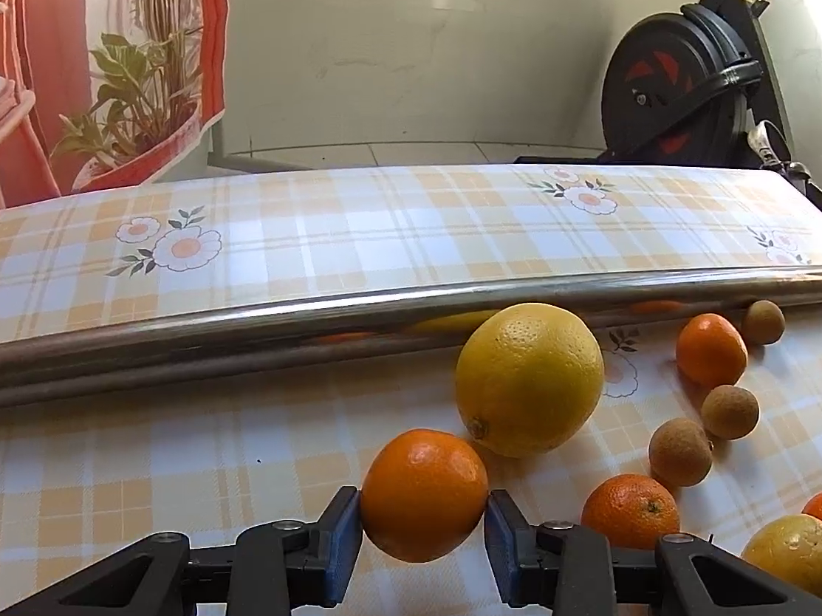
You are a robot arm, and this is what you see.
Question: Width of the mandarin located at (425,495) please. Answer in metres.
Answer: 0.032 metres.

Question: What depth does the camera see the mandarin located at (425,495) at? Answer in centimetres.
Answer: 13.6 centimetres.

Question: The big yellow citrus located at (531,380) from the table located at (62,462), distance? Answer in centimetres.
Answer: 18.4 centimetres.

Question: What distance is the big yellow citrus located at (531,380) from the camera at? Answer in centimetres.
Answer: 18.8 centimetres.

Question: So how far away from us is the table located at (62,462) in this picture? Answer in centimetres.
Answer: 18.5 centimetres.

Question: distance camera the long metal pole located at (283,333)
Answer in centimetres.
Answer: 21.7 centimetres.

